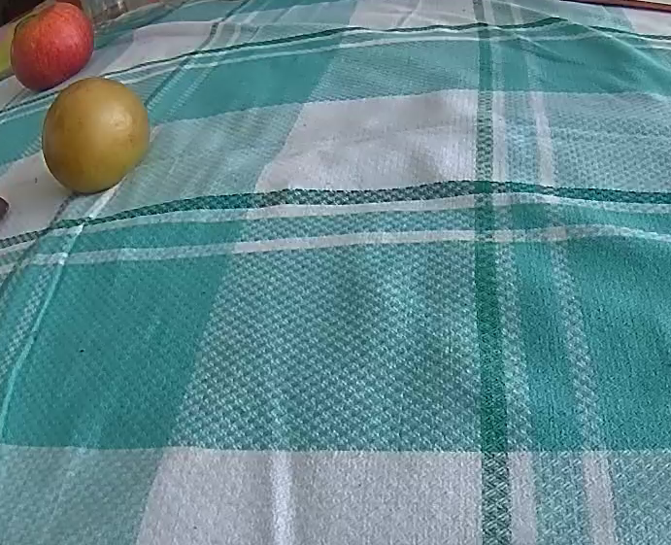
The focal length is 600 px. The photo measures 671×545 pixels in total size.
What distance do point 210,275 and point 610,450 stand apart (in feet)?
0.415

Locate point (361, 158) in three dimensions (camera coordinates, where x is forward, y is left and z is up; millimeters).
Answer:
(218, -8, 42)

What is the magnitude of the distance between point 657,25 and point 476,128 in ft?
0.604

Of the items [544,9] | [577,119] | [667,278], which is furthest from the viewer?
[544,9]

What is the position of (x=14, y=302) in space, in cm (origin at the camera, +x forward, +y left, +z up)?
(20.0, 12.1, -0.5)

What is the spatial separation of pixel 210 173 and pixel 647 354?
6.72 inches

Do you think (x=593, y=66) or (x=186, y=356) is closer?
(x=186, y=356)

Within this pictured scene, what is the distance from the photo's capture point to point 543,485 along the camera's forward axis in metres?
0.112

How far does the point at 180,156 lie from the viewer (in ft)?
0.824

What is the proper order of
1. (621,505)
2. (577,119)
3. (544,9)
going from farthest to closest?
1. (544,9)
2. (577,119)
3. (621,505)

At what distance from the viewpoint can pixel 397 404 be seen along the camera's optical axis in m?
0.135

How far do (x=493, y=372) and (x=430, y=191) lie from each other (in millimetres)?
77

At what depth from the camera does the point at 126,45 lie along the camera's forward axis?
0.426 m

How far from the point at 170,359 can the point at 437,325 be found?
0.074 metres

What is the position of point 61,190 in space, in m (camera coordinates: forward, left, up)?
(0.259, 0.129, 0.043)

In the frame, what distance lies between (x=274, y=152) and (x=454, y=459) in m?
0.152

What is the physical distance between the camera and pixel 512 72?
0.261 metres

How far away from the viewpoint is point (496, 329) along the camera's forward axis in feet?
0.478

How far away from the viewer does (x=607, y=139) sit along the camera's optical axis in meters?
0.204

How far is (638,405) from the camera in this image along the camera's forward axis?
0.121 m

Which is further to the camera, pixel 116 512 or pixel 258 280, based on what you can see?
pixel 258 280

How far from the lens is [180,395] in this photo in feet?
0.495

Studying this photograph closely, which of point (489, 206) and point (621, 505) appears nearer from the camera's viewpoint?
point (621, 505)
